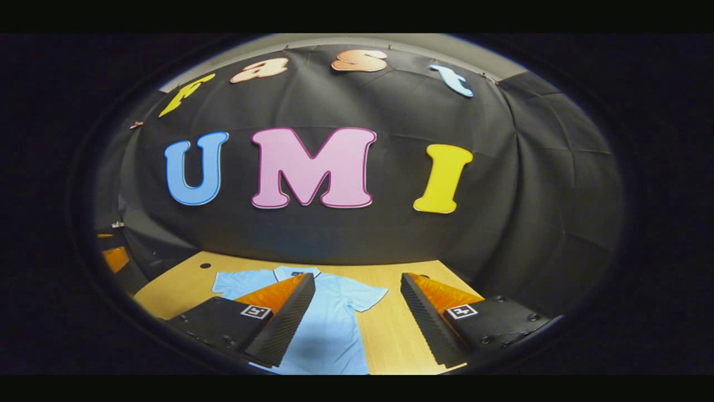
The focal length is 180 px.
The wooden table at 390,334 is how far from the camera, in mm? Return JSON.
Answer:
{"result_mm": 336}
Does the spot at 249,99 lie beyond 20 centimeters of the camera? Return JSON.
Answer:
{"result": true}
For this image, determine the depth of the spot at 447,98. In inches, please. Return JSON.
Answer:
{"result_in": 18.9}
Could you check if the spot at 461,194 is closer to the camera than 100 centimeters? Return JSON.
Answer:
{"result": true}
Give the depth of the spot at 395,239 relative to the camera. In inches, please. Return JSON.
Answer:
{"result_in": 25.3}
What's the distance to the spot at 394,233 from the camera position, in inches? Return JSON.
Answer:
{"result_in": 24.9}
